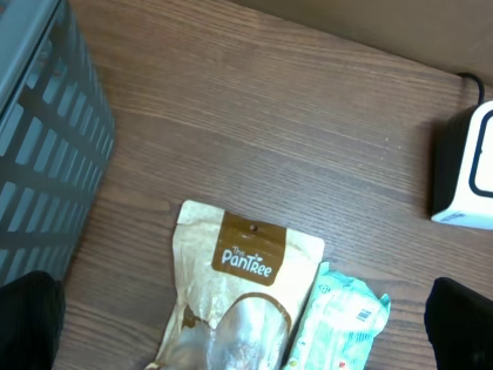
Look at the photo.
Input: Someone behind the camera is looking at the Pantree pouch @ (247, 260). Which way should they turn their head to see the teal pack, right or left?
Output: right
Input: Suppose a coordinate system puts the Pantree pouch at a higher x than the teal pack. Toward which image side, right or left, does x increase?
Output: left
